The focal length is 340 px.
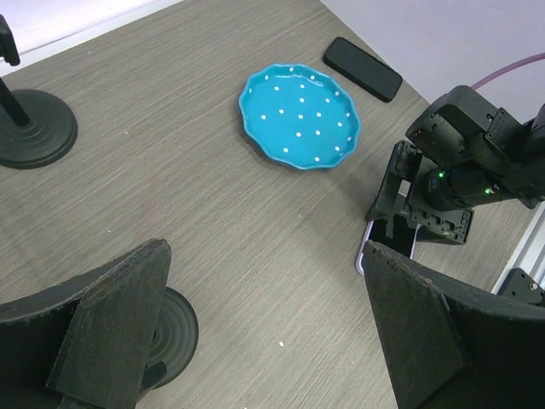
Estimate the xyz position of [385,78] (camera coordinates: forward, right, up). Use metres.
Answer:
(0.616, 0.208, 0.236)

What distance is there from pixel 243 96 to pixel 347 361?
39.7 cm

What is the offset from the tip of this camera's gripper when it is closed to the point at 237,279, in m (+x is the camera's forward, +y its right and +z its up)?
(0.276, -0.043, -0.075)

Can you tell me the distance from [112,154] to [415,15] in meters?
0.571

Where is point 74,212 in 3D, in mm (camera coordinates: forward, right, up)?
(404, -243, -8)

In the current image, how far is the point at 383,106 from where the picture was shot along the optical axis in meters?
0.604

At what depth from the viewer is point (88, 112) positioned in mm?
456

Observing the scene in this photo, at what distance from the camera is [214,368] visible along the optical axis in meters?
0.382

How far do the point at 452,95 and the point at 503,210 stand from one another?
383 mm

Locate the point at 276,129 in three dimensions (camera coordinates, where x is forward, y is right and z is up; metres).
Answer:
(0.514, 0.005, 0.118)

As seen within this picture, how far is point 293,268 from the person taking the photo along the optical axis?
44.9 cm

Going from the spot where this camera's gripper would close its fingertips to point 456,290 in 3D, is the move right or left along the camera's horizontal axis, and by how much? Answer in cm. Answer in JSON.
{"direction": "right", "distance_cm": 5.2}

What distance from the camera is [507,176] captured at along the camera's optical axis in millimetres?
302

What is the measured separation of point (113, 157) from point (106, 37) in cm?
20.9

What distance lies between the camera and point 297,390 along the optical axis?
0.395 metres

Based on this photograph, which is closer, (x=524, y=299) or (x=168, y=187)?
(x=168, y=187)

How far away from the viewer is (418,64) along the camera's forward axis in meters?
0.648

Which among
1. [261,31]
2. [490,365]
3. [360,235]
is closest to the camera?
[490,365]

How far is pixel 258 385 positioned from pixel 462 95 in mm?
375

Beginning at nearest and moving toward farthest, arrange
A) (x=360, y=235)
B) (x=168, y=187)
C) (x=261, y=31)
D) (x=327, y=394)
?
(x=327, y=394) → (x=168, y=187) → (x=360, y=235) → (x=261, y=31)

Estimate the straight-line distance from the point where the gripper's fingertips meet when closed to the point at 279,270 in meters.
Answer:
0.302

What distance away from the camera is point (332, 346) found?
16.72 inches

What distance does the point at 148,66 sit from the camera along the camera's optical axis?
0.507 m

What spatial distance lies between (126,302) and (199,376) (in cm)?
31.7

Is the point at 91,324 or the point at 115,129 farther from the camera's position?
the point at 115,129

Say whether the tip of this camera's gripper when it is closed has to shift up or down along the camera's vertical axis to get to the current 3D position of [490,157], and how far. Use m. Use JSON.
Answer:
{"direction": "up", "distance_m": 0.063}

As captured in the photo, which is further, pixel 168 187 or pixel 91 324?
pixel 168 187
